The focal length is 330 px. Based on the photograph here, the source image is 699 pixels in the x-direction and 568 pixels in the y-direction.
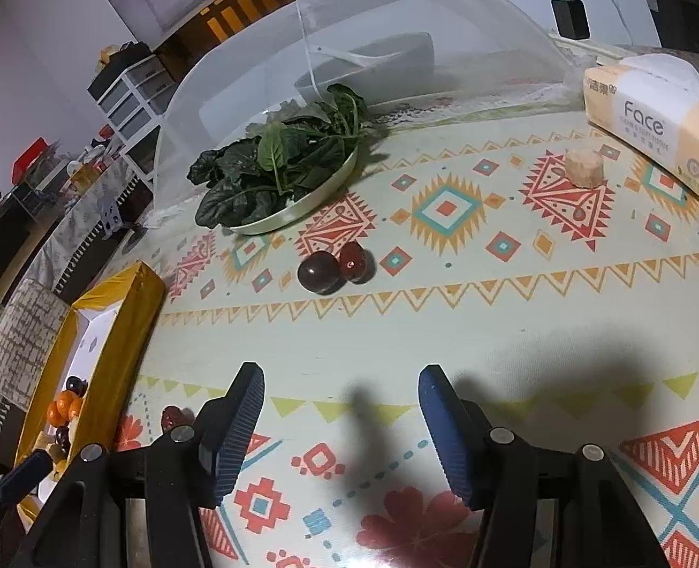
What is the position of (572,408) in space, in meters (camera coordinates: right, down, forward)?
(0.100, 0.055, 0.114)

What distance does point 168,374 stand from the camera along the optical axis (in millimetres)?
243

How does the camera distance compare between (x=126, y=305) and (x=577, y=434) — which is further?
(x=126, y=305)

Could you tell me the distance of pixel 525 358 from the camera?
0.140 meters

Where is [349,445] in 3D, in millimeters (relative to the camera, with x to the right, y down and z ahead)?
(1, 81, 150)

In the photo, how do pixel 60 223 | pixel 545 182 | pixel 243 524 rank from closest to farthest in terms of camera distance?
pixel 243 524 < pixel 545 182 < pixel 60 223

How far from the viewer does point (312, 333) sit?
20.7cm

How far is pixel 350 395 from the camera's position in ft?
0.554

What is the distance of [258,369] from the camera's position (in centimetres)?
11.3

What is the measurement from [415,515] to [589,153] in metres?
0.248

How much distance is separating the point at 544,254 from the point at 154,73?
1.711 meters

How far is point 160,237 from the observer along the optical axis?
461mm

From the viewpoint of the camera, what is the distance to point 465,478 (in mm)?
69

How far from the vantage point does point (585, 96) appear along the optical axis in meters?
0.196

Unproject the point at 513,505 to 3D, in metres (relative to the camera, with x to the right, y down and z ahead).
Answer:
(0.035, 0.046, 0.051)

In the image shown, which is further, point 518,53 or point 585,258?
point 518,53

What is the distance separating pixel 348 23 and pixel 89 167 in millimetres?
1582

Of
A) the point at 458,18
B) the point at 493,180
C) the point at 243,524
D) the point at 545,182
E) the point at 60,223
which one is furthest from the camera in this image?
the point at 60,223

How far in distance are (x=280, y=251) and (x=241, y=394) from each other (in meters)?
0.195

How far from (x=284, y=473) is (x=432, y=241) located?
0.556 ft

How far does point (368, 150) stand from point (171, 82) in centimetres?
150.6

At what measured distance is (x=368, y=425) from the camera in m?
0.154

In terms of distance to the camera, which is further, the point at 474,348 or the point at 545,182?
the point at 545,182
